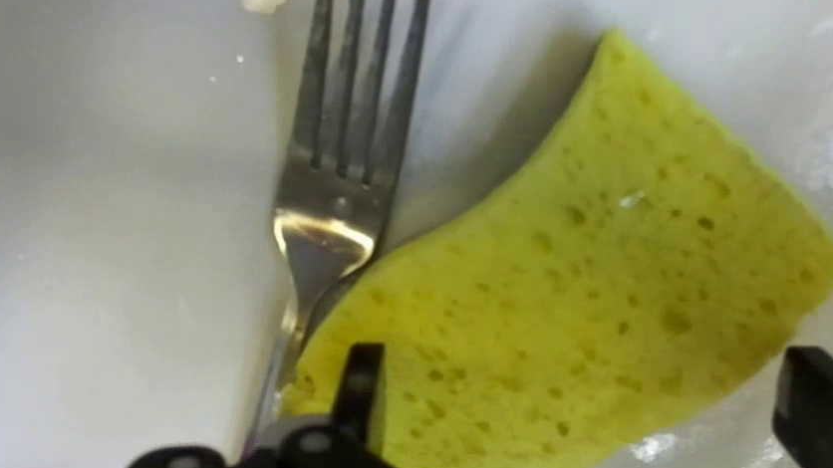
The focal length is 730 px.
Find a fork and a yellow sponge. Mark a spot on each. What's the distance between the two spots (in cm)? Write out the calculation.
Fork: at (344, 153), depth ~ 16.9 cm
Yellow sponge: at (588, 308), depth ~ 16.6 cm
Gap in the image plane ~ 6.6 cm
Depth gap = 16.9 - 16.6 = 0.3 cm
Distance = sqrt(gap in the image plane**2 + depth gap**2) = sqrt(6.6**2 + 0.3**2) = 6.6 cm
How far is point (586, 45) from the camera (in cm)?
16.1
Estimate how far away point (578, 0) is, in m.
0.159
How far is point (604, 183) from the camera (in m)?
0.158
